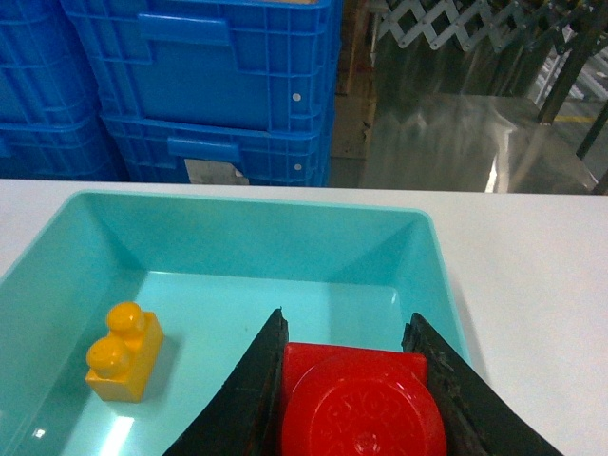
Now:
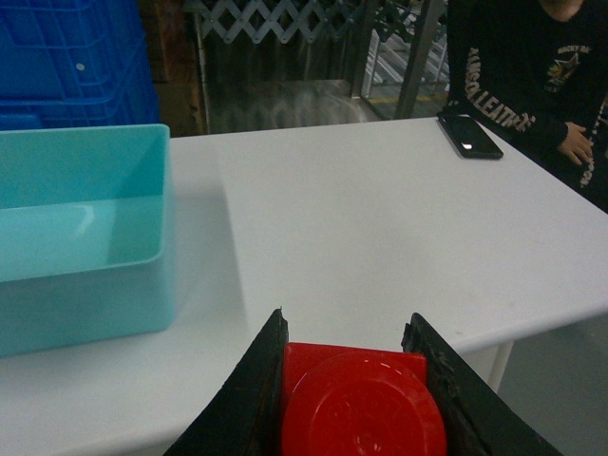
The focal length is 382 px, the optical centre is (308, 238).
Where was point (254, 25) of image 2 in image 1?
[436, 28]
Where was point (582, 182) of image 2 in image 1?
out of view
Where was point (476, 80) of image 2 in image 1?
out of view
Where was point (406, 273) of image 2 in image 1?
out of view
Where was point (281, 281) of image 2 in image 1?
out of view
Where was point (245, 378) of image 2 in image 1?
on the gripper
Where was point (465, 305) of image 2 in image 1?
out of view
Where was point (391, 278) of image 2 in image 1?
out of view
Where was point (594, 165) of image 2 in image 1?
out of view
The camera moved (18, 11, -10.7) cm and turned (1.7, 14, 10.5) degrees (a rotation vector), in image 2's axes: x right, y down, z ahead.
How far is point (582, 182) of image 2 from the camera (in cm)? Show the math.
In image 1: out of view, so can't triangulate
Depth ≈ 113.1 cm
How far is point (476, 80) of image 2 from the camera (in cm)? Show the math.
In image 1: out of view, so can't triangulate
Depth ≈ 110.3 cm
